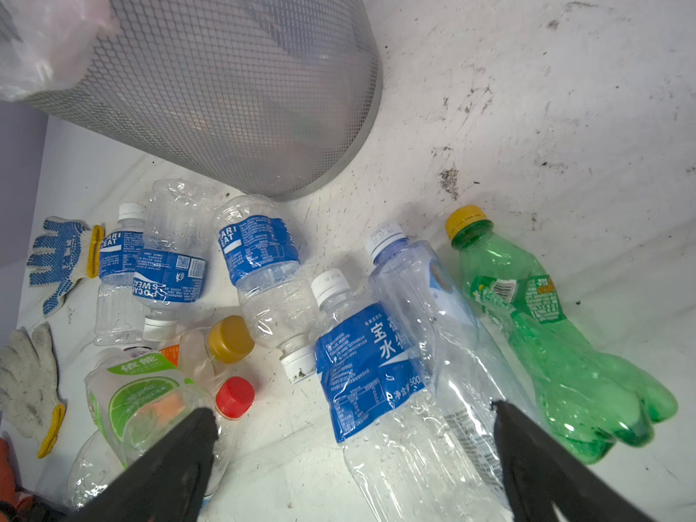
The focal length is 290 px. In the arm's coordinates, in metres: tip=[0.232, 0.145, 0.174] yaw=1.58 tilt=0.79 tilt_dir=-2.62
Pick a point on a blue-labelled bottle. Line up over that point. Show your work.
Blue-labelled bottle: at (470, 372)
Going straight down, the gripper lands at: (422, 365)
Gap right in the image ≈ 0.030 m
Gap up in the image ≈ -0.001 m
Image right, in the arm's axes = (cos(yaw), sin(yaw)) = (cos(1.58), sin(1.58)) = (-0.009, 1.000)
Image up, in the arm's axes = (-sin(yaw), cos(yaw)) = (-1.000, -0.009)
Move = gap right × image right + gap up × image up = 0.030 × (-0.009, 1.000) + (-0.001) × (-1.000, -0.009) = (0.001, 0.030) m
New position = tip + move = (0.232, 0.145) + (0.001, 0.030) = (0.233, 0.175) m
Distance to move = √(0.001² + 0.030²) = 0.030 m
Lined up before moving (within 0.02 m)? 0.030 ≥ 0.02, so no
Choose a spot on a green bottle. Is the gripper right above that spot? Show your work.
Green bottle: at (600, 399)
Going straight down, the gripper lands at: (422, 365)
Gap right in the image ≈ 0.088 m
Gap up in the image ≈ -0.006 m
Image right, in the arm's axes = (cos(yaw), sin(yaw)) = (cos(1.58), sin(1.58)) = (-0.009, 1.000)
Image up, in the arm's axes = (-sin(yaw), cos(yaw)) = (-1.000, -0.009)
Move = gap right × image right + gap up × image up = 0.088 × (-0.009, 1.000) + (-0.006) × (-1.000, -0.009) = (0.005, 0.088) m
New position = tip + move = (0.232, 0.145) + (0.005, 0.088) = (0.237, 0.233) m
Distance to move = √(0.005² + 0.088²) = 0.088 m
Lined up (within 0.02 m)? 0.088 ≥ 0.02, so no
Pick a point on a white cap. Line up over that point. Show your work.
White cap: at (388, 232)
Going straight down, the gripper lands at: (422, 365)
Gap right in the image ≈ -0.022 m
Gap up in the image ≈ 0.089 m
Image right, in the arm's axes = (cos(yaw), sin(yaw)) = (cos(1.58), sin(1.58)) = (-0.009, 1.000)
Image up, in the arm's axes = (-sin(yaw), cos(yaw)) = (-1.000, -0.009)
Move = gap right × image right + gap up × image up = -0.022 × (-0.009, 1.000) + 0.089 × (-1.000, -0.009) = (-0.089, -0.023) m
New position = tip + move = (0.232, 0.145) + (-0.089, -0.023) = (0.143, 0.122) m
Distance to move = √((-0.089)² + (-0.023)²) = 0.092 m
Lined up before moving (within 0.02 m)? 0.092 ≥ 0.02, so no
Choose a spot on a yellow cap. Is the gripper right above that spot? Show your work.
Yellow cap: at (229, 339)
Going straight down, the gripper lands at: (422, 365)
Gap right in the image ≈ -0.174 m
Gap up in the image ≈ 0.011 m
Image right, in the arm's axes = (cos(yaw), sin(yaw)) = (cos(1.58), sin(1.58)) = (-0.009, 1.000)
Image up, in the arm's axes = (-sin(yaw), cos(yaw)) = (-1.000, -0.009)
Move = gap right × image right + gap up × image up = -0.174 × (-0.009, 1.000) + 0.011 × (-1.000, -0.009) = (-0.009, -0.174) m
New position = tip + move = (0.232, 0.145) + (-0.009, -0.174) = (0.223, -0.029) m
Distance to move = √((-0.009)² + (-0.174)²) = 0.174 m
Lined up (within 0.02 m)? 0.174 ≥ 0.02, so no
